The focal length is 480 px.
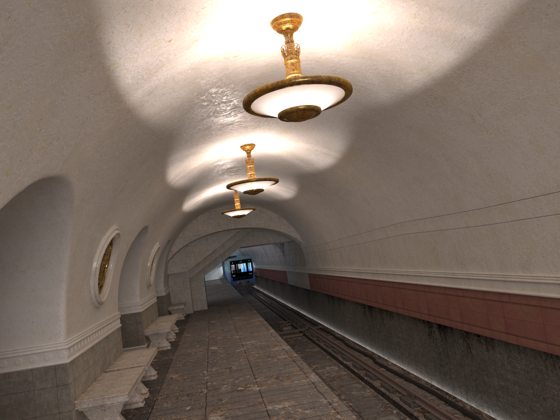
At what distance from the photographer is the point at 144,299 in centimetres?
1211

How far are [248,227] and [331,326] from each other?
4.91 m

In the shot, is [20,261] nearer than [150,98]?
No

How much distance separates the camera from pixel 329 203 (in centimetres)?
1244

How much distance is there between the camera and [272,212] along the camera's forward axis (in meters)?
18.8

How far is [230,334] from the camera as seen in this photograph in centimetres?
1248

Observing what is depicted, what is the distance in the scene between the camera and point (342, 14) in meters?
4.44

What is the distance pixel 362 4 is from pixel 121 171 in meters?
3.53

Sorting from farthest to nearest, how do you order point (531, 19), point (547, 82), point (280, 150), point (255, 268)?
1. point (255, 268)
2. point (280, 150)
3. point (547, 82)
4. point (531, 19)

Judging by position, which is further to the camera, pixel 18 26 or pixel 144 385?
pixel 144 385

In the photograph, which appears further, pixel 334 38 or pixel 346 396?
pixel 346 396

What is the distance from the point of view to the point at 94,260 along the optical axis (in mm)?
6781

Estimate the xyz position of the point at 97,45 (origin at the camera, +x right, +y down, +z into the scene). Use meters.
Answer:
(-1.27, -1.14, 3.37)

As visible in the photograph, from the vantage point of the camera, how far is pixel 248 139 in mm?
8788

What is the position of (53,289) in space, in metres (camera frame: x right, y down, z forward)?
(-2.63, 0.92, 5.63)

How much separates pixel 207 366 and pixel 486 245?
536cm

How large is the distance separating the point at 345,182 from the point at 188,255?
1039 cm

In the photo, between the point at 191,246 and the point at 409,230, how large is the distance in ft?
38.6

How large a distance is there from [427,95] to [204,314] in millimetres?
14574

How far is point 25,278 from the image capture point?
5.55 m

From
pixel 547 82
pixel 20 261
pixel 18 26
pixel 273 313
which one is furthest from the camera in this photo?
pixel 273 313

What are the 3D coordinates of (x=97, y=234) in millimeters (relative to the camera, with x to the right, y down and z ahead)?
(-2471, 330, 6570)

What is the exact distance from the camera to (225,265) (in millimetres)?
54084
